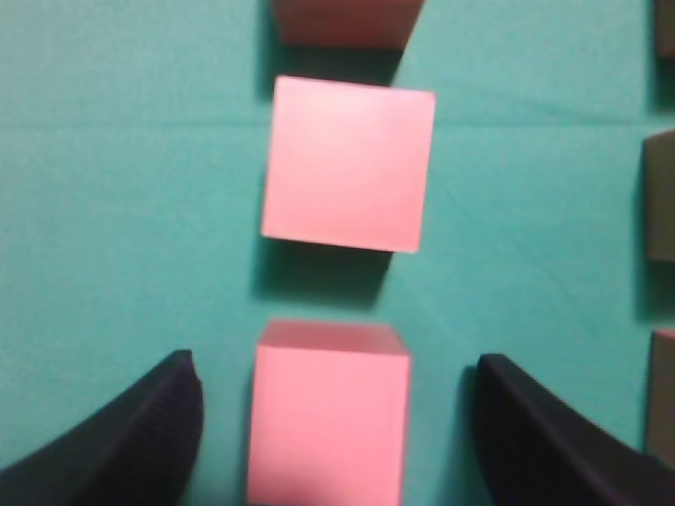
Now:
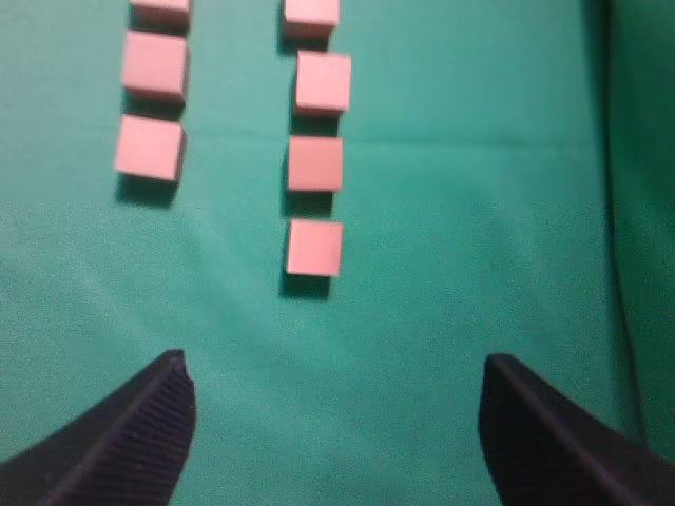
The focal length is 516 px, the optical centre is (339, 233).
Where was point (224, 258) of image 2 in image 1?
hidden
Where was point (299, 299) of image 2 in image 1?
out of view
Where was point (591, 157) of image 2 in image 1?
out of view
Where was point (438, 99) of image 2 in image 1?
out of view
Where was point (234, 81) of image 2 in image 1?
[534, 58]
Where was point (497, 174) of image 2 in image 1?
out of view
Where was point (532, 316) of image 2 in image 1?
out of view
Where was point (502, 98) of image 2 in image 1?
out of view
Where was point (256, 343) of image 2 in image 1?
out of view
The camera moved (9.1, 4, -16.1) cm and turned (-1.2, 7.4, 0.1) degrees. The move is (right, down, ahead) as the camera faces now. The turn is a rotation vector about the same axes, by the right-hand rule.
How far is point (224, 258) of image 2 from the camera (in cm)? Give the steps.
In image 1: hidden, so can't triangulate
Estimated depth ~ 29.6 cm
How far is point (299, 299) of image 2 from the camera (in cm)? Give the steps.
In image 1: out of view, so can't triangulate
Estimated depth ~ 30.3 cm
